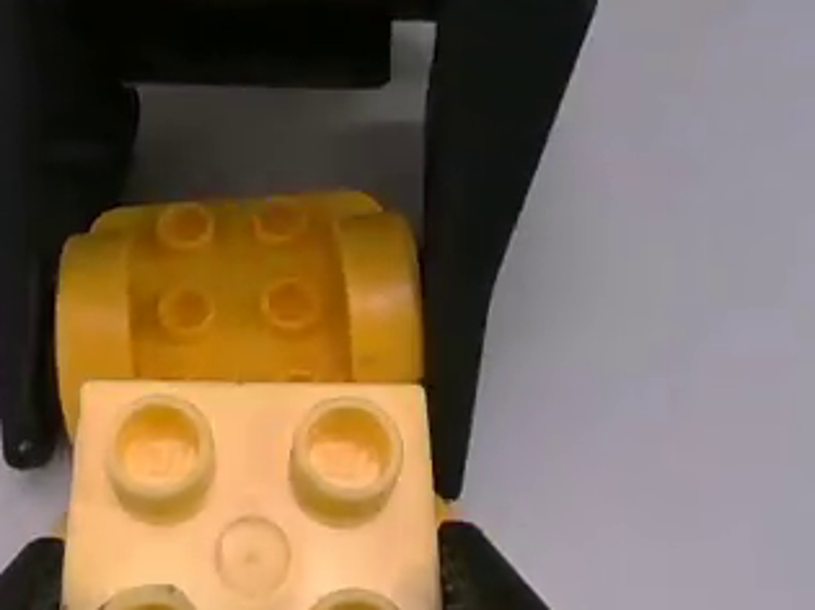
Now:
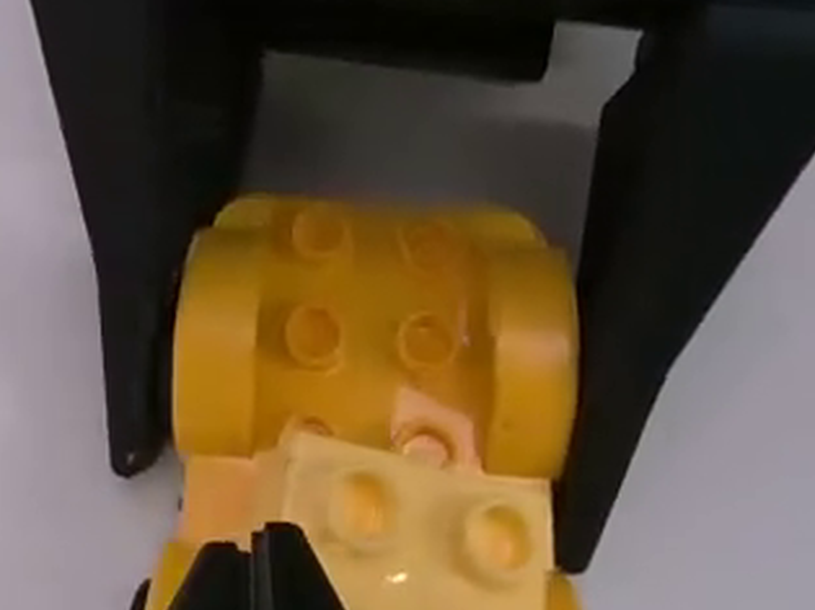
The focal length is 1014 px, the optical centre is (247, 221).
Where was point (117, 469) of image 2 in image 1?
[11, 461]
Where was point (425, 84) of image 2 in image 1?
[279, 104]
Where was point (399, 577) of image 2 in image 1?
[267, 485]
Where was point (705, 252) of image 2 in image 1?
[502, 165]
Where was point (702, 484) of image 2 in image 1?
[568, 415]
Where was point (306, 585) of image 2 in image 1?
on the gripper
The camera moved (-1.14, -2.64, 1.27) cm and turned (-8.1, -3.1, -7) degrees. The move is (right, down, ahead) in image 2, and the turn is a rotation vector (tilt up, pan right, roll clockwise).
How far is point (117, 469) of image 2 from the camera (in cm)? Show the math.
Same point in image 1: (11, 461)
Lens distortion: small
Without the rotation = (11, 461) rotated by (8.1, 3.1, 7) degrees = (55, 286)
Parallax in y = 286 − 469 = -183 px
Pixels from centre = 286 − 221 = 65 px
Depth = (focal length × move down − pixels from centre × move ahead) ÷ parallax = (1014 × (-2.64) − 65 × 1.27) ÷ (-183) = (-2676.96 − 82.55) ÷ (-183) = -2759.51 ÷ (-183) = 15.1 cm
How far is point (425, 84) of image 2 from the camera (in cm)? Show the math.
Same point in image 1: (279, 104)
Lens distortion: small
Without the rotation = (279, 104) rotated by (8.1, 3.1, 7) degrees = (359, -37)
Parallax in y = -37 − 84 = -121 px
Pixels from centre = -37 − 221 = -258 px
Depth = (focal length × move down − pixels from centre × move ahead) ÷ parallax = (1014 × (-2.64) − (-258) × 1.27) ÷ (-121) = (-2676.96 − (-327.66)) ÷ (-121) = -2349.3 ÷ (-121) = 19.4 cm
